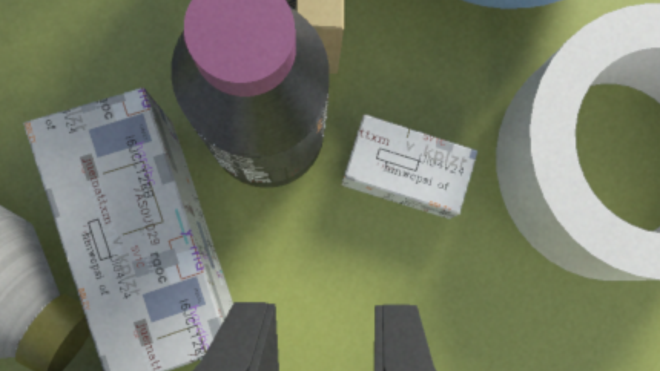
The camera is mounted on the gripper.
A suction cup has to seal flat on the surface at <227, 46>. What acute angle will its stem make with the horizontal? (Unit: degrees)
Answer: Approximately 90°.
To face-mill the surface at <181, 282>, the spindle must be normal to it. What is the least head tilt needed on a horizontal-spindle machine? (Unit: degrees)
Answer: Approximately 90°.
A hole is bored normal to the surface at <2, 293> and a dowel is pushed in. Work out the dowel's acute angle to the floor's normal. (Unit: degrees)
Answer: Approximately 42°.
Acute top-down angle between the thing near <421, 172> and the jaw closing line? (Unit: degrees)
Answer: Approximately 16°.
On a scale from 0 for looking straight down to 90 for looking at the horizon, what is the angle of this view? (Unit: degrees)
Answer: Approximately 9°.
